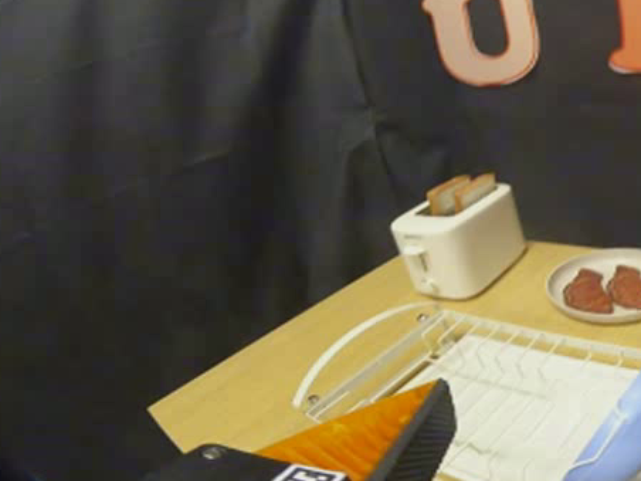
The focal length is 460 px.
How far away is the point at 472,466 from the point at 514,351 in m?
0.18

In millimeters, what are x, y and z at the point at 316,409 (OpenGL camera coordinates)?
(-21, -208, -493)

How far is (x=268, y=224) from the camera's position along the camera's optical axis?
3.641 feet

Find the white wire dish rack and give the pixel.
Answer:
(505, 406)

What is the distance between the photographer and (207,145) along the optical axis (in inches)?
39.62

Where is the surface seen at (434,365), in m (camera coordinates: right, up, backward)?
(0.134, -0.180, -0.558)

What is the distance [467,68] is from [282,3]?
51.0cm

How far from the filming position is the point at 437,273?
66.2 cm

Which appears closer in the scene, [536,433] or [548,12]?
[536,433]

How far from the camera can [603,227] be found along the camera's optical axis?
71.0 cm

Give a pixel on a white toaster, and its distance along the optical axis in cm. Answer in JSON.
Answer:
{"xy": [457, 246], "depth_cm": 63.2}

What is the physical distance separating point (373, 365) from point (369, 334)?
0.15 metres

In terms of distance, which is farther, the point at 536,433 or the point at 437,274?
the point at 437,274

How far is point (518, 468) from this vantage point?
361mm

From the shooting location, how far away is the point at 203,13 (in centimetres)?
93.2

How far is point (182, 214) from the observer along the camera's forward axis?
3.331 feet

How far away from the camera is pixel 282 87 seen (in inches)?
41.30

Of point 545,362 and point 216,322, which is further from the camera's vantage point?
point 216,322

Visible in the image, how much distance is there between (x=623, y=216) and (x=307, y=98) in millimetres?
771
